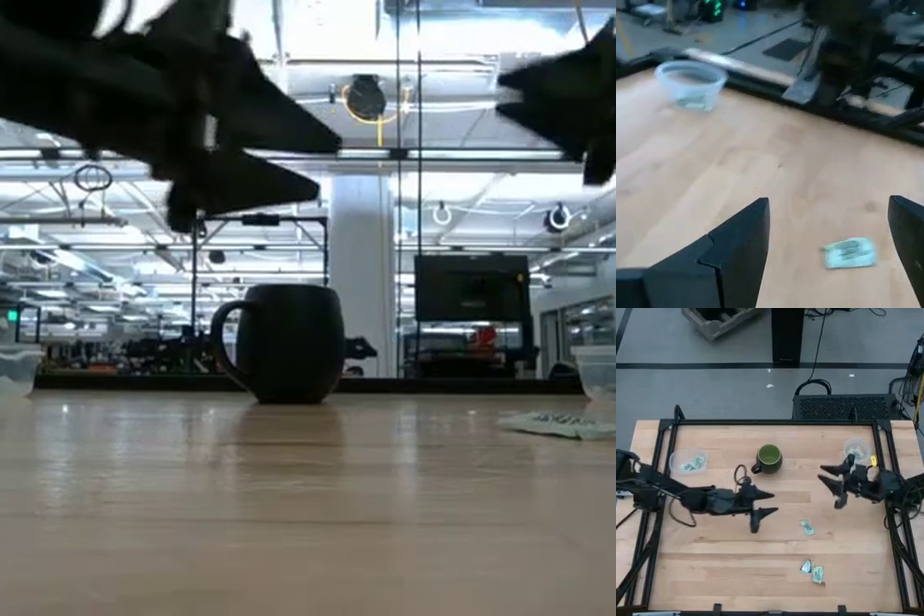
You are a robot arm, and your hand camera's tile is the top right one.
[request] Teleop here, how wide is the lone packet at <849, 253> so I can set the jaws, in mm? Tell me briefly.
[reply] The estimated width of the lone packet at <849, 253> is 30 millimetres.
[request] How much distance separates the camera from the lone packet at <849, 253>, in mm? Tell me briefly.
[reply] The distance between the lens and the lone packet at <849, 253> is 282 millimetres.
